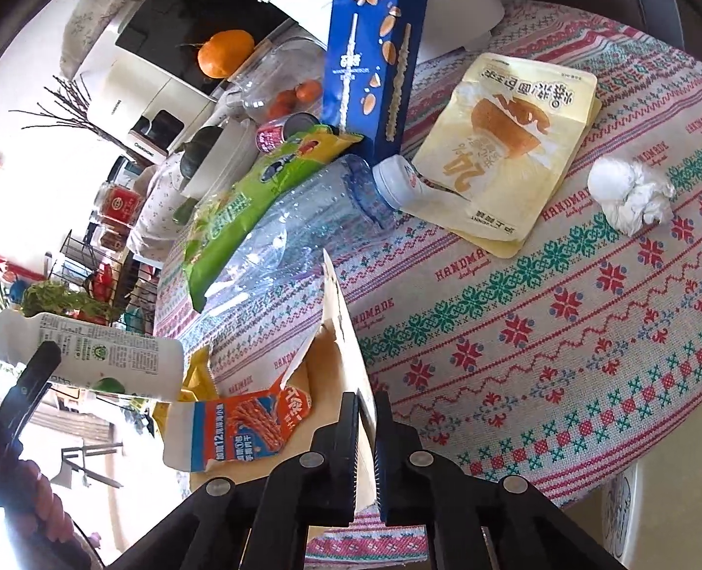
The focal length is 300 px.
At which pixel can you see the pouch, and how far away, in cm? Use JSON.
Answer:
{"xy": [516, 141], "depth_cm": 15.1}

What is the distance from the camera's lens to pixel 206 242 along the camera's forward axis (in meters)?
0.22

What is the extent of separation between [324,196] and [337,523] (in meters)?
0.16

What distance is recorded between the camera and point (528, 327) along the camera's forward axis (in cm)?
12.4

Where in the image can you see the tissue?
[626, 195]

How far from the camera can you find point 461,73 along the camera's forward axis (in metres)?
0.22

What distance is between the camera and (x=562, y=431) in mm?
95

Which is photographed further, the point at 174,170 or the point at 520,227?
the point at 174,170

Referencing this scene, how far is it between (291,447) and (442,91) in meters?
0.31

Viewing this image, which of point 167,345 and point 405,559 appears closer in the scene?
point 405,559

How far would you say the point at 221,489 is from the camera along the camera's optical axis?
6.0cm

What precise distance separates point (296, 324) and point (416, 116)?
0.21 meters

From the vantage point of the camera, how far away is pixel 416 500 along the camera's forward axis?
2.36 inches

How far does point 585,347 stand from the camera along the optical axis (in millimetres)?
102

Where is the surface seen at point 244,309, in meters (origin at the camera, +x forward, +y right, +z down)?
(0.290, -0.107, 0.023)

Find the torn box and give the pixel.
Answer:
(349, 332)

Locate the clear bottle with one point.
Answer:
(290, 234)

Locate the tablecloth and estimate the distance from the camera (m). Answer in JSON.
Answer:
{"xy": [585, 323], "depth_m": 0.106}

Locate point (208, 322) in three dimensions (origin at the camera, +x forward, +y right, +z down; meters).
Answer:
(0.336, -0.173, 0.041)

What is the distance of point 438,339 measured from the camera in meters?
0.15

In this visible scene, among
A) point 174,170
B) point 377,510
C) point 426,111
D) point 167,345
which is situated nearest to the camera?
point 377,510

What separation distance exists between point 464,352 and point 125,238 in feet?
3.11
